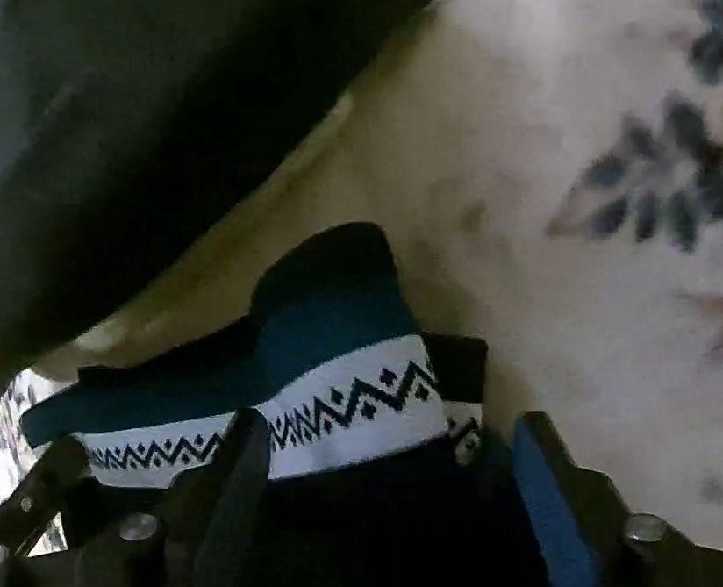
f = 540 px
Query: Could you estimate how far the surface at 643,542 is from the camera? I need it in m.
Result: 0.066 m
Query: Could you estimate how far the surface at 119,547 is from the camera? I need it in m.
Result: 0.068 m
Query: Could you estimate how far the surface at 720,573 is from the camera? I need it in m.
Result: 0.061 m
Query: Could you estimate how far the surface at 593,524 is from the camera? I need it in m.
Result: 0.074 m
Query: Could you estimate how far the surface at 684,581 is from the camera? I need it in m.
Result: 0.056 m
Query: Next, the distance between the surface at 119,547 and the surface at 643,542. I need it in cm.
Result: 7.7 cm
